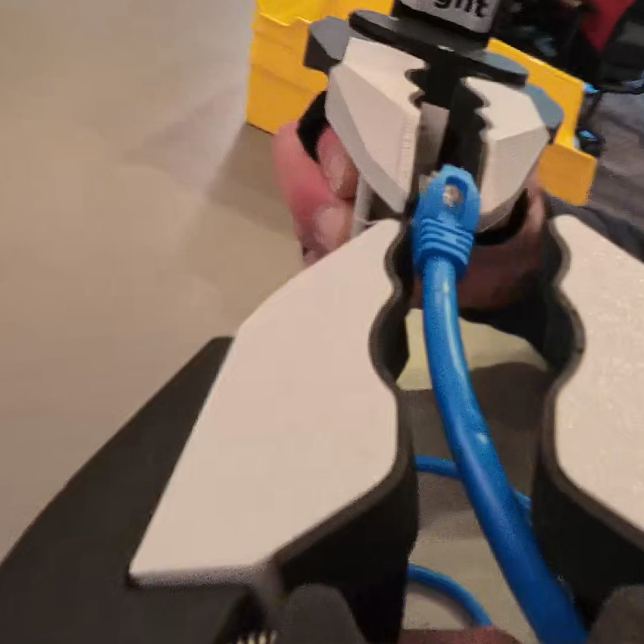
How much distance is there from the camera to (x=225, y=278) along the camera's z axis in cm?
38.0

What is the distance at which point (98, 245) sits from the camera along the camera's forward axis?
1.229ft

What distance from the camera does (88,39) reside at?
54.4 cm

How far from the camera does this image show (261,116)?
0.507 meters

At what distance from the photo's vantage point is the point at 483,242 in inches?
10.42

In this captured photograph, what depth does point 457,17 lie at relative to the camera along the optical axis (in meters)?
0.242

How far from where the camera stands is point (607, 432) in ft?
0.234

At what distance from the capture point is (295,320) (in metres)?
0.101

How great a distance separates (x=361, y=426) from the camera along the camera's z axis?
3.16 inches
